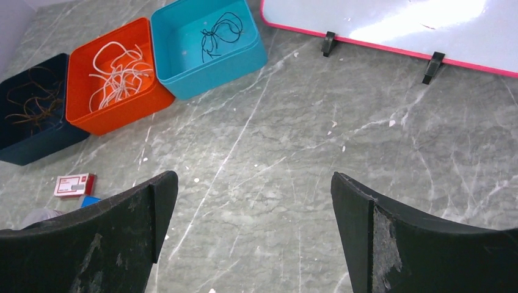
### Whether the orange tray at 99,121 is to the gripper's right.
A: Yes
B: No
B

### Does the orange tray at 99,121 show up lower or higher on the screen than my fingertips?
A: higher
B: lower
A

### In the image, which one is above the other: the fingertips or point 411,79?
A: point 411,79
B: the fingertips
A

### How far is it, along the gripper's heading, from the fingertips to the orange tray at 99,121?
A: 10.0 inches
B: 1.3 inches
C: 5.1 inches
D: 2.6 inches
A

